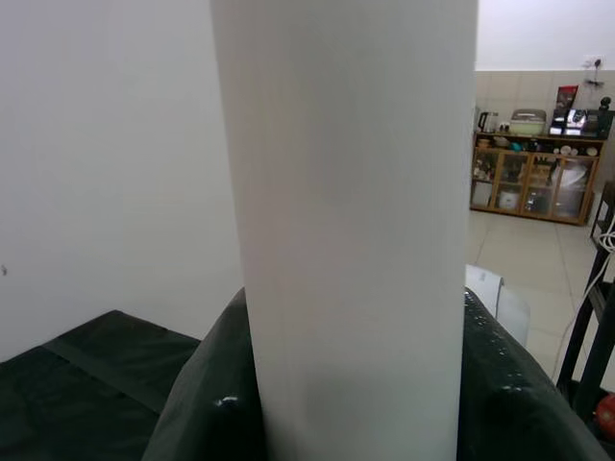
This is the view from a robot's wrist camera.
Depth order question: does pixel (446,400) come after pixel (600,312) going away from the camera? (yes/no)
no
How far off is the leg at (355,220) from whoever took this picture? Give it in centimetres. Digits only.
5.6
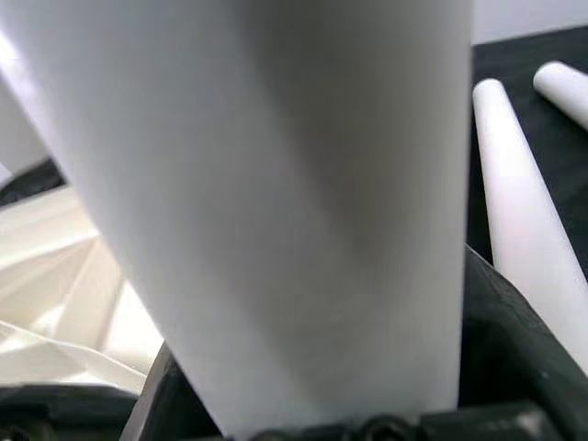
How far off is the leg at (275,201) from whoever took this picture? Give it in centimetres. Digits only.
5.0
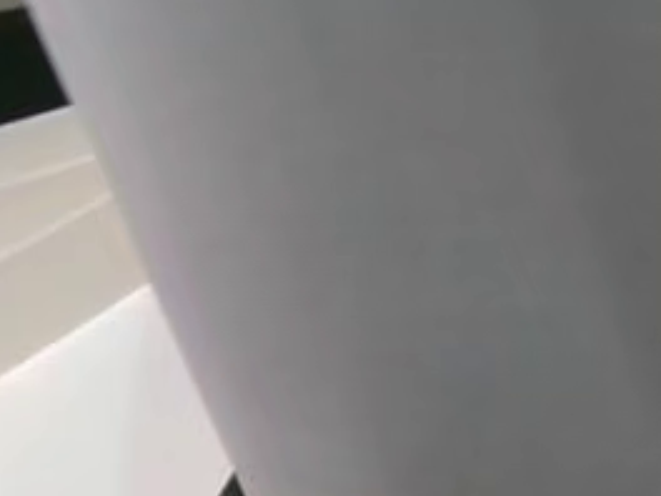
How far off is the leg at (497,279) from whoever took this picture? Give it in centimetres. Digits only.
5.1
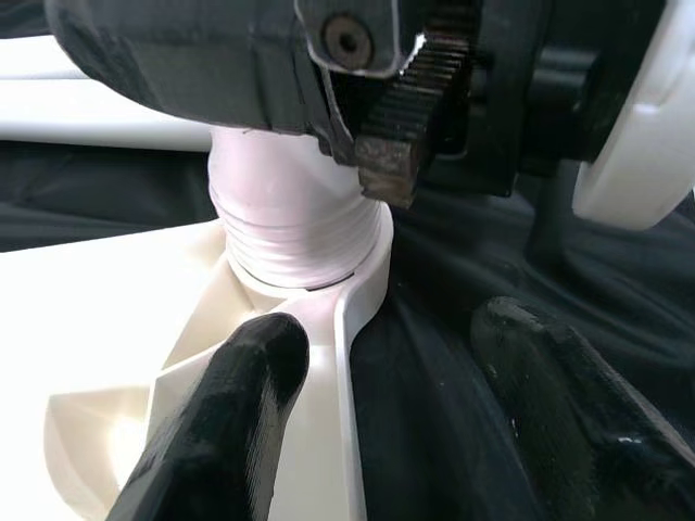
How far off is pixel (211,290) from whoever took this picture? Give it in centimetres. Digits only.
15.1
